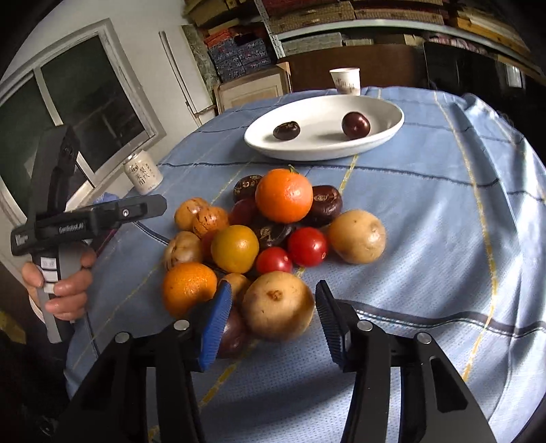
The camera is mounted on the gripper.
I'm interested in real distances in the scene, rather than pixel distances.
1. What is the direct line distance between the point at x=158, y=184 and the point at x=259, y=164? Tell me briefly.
Roughly 0.24 meters.
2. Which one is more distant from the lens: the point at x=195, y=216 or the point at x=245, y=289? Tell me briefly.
Probably the point at x=195, y=216.
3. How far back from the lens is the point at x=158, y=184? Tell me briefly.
Roughly 0.40 meters from the viewpoint.
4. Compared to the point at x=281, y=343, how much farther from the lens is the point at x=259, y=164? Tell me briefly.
Around 0.18 meters, I think.
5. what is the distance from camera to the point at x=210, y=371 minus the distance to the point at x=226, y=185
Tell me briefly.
Estimated -0.17 meters.
